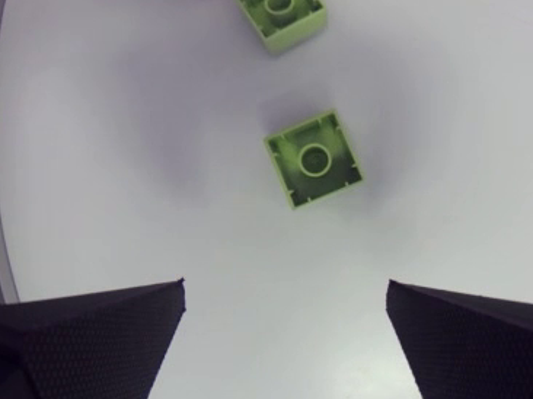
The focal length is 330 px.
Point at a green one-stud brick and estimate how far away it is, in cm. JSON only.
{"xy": [310, 153], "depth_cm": 13.5}
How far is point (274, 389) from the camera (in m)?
0.16
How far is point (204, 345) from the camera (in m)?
0.17
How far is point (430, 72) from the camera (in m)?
0.14
